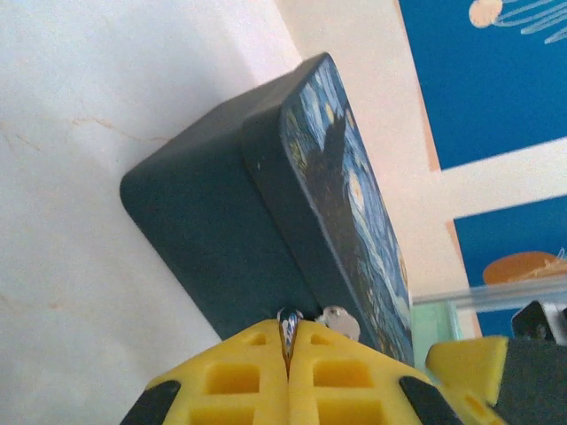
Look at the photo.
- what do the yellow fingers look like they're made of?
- They look like molded plastic or rubber.
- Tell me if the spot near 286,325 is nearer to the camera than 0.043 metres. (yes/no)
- no
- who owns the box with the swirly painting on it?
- Can't tell who owns it from the photo.
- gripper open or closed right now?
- Closed, fingertips together
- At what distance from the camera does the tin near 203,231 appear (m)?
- Somewhere near 0.131 metres.
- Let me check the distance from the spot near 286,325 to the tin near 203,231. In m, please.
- Around 0.057 metres.
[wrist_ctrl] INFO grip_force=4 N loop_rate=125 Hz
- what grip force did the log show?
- 4 N
